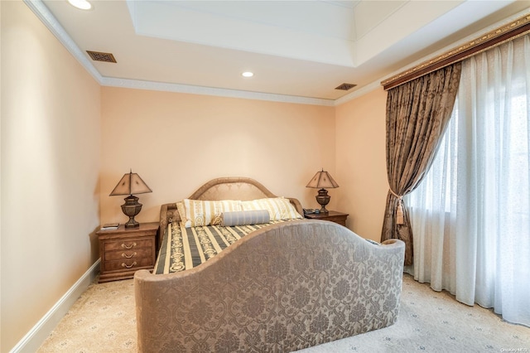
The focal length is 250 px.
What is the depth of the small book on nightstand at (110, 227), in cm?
305.8
